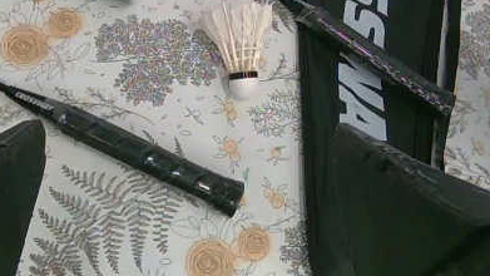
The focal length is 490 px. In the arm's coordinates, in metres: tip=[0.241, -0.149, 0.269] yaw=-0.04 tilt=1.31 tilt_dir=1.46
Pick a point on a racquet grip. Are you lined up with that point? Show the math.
Racquet grip: at (223, 191)
Where the gripper would land if it went straight down: (106, 232)
Offset right in the picture ≈ 0.088 m
Offset up in the picture ≈ 0.032 m
Picture right, in the arm's axes = (cos(yaw), sin(yaw)) = (cos(-0.04), sin(-0.04)) = (0.999, -0.040)
Picture up, in the arm's axes = (-sin(yaw), cos(yaw)) = (0.040, 0.999)
Move = offset right × picture right + offset up × picture up = 0.088 × (0.999, -0.040) + 0.032 × (0.040, 0.999) = (0.089, 0.028) m
Goal = tip + move = (0.241, -0.149) + (0.089, 0.028) = (0.330, -0.121) m
Length of the move = √(0.089² + 0.028²) = 0.093 m
Lined up (within 0.02 m)? 0.093 ≥ 0.02, so no
